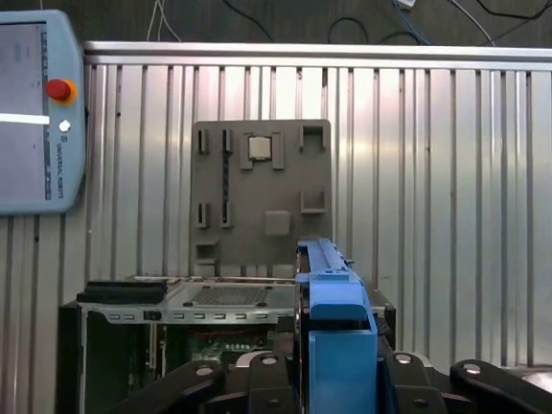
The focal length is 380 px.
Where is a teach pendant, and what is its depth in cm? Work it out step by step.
Pixel: (29, 112)
Opposite edges: (43, 11), (43, 213)
Size in the image = 213 - 11 = 202 px
Physical size ≈ 29.5 cm
Depth = focal length × physical size / size in the image = 380 × 29.5 / 202 = 55.5 cm
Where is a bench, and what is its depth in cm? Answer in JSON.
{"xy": [460, 195], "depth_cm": 58.4}
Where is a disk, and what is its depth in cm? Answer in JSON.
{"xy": [331, 285], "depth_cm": 13.1}
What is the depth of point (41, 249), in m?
0.576
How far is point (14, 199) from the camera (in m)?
0.547
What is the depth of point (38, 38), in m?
0.551
